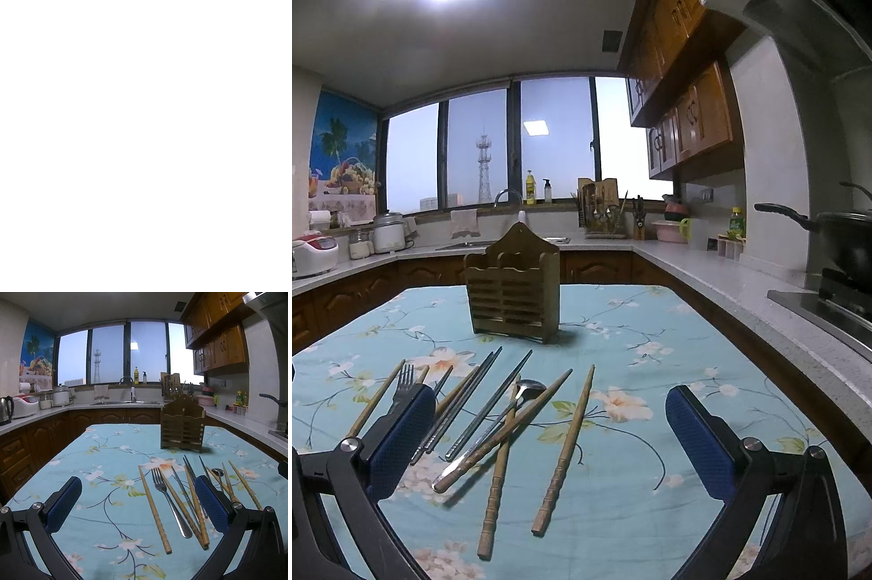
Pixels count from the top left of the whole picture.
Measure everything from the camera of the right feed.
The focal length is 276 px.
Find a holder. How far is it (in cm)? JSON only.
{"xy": [513, 290], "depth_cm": 42.3}
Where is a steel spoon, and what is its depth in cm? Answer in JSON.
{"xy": [529, 387], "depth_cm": 29.9}
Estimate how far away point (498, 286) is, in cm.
42.9
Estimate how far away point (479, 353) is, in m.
0.397
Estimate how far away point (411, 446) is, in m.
0.078
